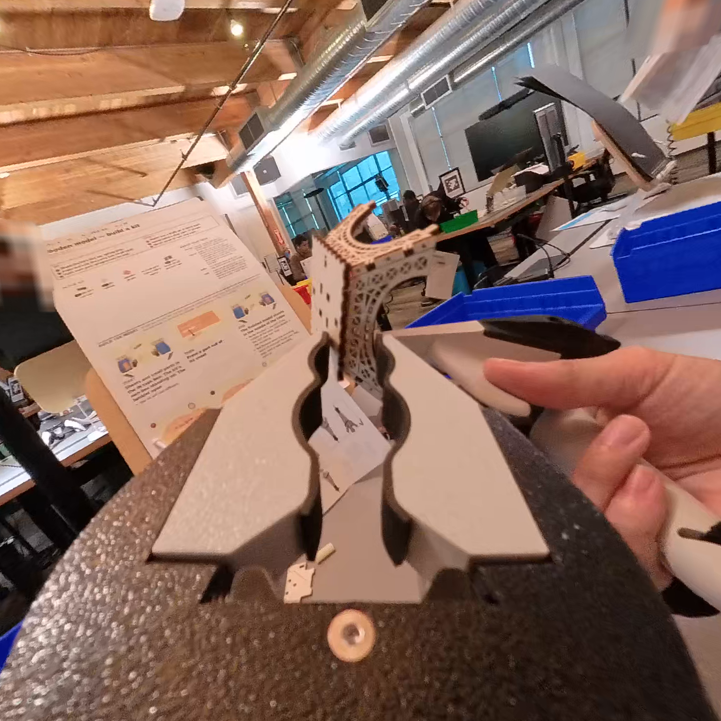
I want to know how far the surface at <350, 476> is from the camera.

about 1.7 ft

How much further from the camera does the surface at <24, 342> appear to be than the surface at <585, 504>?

about 4.2 ft

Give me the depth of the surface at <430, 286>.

about 12.3 ft

